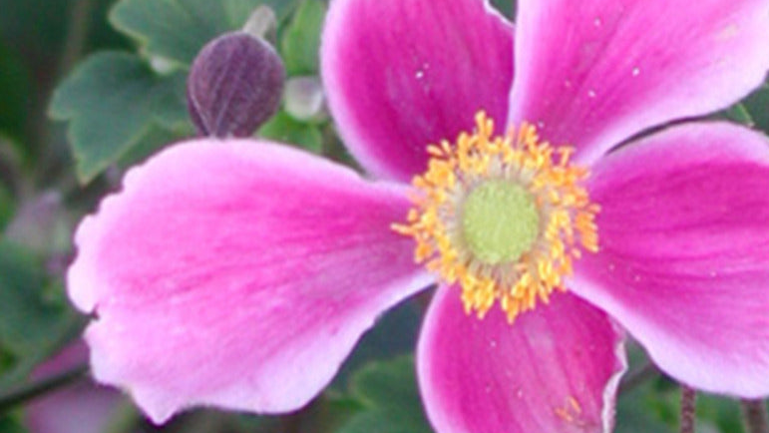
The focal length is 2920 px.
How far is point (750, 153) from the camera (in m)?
0.250
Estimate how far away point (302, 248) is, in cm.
25.5
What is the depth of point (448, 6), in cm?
25.7
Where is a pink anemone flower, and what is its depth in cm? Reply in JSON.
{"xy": [512, 182], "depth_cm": 26.3}
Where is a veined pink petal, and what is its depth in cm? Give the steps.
Pixel: (238, 276)
Opposite edges: (77, 306), (406, 237)
Size in the image = √((406 − 77)² + (306 − 237)²) = 336 px
Actual size ≈ 2.9 cm
Distance = focal length × actual size / size in the image = 2920 × 2.9 / 336 = 25.2 cm
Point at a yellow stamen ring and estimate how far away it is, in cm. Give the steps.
Pixel: (504, 192)
Opposite edges: (448, 142), (550, 297)
Size in the image = √((550 − 448)² + (297 − 142)²) = 186 px
Actual size ≈ 1.7 cm
Distance = focal length × actual size / size in the image = 2920 × 1.7 / 186 = 26.7 cm
